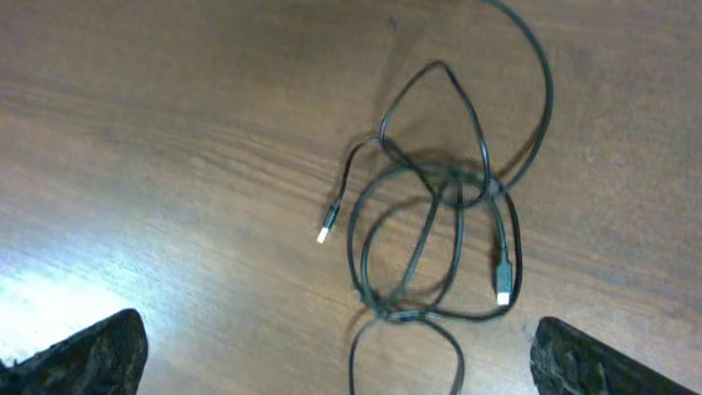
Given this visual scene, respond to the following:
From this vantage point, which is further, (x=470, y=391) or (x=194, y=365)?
(x=194, y=365)

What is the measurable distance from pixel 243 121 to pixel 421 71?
15.7 cm

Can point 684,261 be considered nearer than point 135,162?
Yes

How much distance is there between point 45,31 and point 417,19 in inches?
15.45

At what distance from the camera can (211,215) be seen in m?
0.353

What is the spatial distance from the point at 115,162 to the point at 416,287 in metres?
0.303

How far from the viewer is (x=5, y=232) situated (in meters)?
0.407

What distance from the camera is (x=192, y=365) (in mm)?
347

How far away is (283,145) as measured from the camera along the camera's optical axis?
13.44 inches

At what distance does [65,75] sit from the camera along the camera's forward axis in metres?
0.404

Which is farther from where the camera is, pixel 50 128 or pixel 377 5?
pixel 50 128

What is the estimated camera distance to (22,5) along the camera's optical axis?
1.394 ft

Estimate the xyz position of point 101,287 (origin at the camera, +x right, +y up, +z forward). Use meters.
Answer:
(-0.236, -0.085, 0.374)

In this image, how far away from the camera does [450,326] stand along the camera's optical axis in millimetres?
301

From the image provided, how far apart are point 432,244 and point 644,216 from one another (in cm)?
14.4

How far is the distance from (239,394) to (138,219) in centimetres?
18.1

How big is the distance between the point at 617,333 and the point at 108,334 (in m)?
0.307

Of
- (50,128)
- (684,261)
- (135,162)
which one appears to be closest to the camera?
(684,261)

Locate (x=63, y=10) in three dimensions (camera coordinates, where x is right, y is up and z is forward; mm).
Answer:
(-304, 198, 411)

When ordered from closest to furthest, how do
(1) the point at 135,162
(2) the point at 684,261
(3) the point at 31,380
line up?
(3) the point at 31,380 → (2) the point at 684,261 → (1) the point at 135,162

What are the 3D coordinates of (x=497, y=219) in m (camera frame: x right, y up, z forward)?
(0.107, -0.016, 0.297)

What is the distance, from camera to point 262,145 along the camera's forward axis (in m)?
0.346

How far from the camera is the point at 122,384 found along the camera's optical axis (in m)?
0.085
